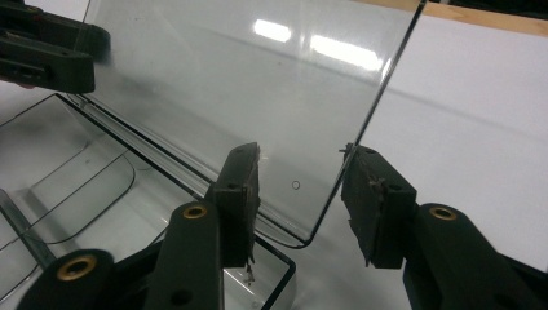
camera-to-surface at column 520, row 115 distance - 18.3 cm
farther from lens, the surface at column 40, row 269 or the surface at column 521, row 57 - The surface at column 521, row 57
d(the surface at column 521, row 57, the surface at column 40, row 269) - 35.2 cm
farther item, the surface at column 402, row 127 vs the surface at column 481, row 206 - The surface at column 402, row 127
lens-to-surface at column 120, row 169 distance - 16.6 cm
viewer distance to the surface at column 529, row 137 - 17.1 cm
